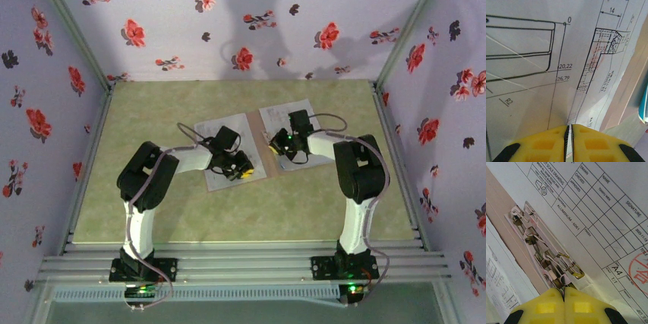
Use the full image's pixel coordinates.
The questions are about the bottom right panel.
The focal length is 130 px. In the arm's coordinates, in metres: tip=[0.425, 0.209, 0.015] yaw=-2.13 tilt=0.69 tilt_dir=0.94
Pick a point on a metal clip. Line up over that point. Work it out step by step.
Metal clip: pixel (544, 251)
Going straight down, the gripper lands at: (567, 291)
Offset right in the image ≈ -0.019 m
Offset up in the image ≈ 0.028 m
Image right, in the arm's axes = (cos(yaw), sin(yaw)) = (cos(-2.13), sin(-2.13)) = (-0.531, -0.848)
Image up, in the arm's axes = (-sin(yaw), cos(yaw)) = (0.848, -0.531)
Move = offset right · image right + offset up · image up = -0.019 · (-0.531, -0.848) + 0.028 · (0.848, -0.531) = (0.034, 0.001) m
Target = tip + move = (0.425, 0.209) + (0.034, 0.001) = (0.459, 0.210) m
Length of the move = √(0.034² + 0.001²) = 0.034 m
Lined up before the move (within 0.02 m)? 0.034 ≥ 0.02, so no
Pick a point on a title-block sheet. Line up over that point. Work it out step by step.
Title-block sheet: pixel (604, 212)
Going straight down, the gripper lands at: (567, 291)
Offset right in the image ≈ 0.021 m
Offset up in the image ≈ 0.058 m
Image right, in the arm's axes = (cos(yaw), sin(yaw)) = (cos(-2.13), sin(-2.13)) = (-0.531, -0.848)
Image up, in the arm's axes = (-sin(yaw), cos(yaw)) = (0.848, -0.531)
Move = offset right · image right + offset up · image up = 0.021 · (-0.531, -0.848) + 0.058 · (0.848, -0.531) = (0.038, -0.049) m
Target = tip + move = (0.425, 0.209) + (0.038, -0.049) = (0.463, 0.160) m
Length of the move = √(0.038² + (-0.049)²) = 0.062 m
Lined up before the move (within 0.02 m)? 0.062 ≥ 0.02, so no
